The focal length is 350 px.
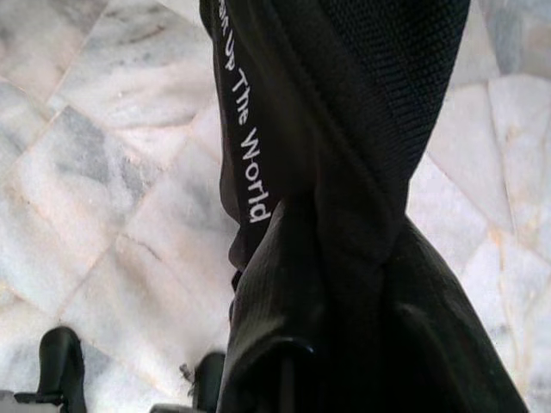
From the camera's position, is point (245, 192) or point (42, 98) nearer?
point (245, 192)

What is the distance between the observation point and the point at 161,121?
73.5 centimetres

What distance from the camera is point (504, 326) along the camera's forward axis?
705 mm

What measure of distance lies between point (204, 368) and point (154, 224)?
0.29 meters

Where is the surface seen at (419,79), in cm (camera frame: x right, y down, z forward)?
(2.6, -2.3, 6.3)

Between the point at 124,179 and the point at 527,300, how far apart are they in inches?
34.06

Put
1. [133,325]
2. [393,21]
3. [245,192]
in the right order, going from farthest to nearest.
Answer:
[133,325] > [245,192] > [393,21]

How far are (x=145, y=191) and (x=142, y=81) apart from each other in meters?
0.25

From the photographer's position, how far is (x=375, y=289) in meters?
0.06

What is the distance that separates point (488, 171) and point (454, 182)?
87 mm

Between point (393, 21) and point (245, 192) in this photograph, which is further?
point (245, 192)

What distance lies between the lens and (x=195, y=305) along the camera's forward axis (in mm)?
662

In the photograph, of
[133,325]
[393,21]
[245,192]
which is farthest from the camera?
[133,325]

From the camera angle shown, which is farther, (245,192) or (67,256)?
(67,256)

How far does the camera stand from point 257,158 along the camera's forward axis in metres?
0.14

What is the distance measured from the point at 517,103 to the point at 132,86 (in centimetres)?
88.5

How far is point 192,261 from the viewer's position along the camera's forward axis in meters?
0.68

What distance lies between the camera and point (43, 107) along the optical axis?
0.74m

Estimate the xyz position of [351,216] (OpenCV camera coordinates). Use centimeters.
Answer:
(1.4, 0.2, 6.2)

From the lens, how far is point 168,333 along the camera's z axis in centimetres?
65.1

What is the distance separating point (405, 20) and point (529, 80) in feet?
3.29

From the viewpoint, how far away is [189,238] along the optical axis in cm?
68.6

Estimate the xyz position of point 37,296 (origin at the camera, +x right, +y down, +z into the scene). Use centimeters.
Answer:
(-45.1, 17.7, 65.8)
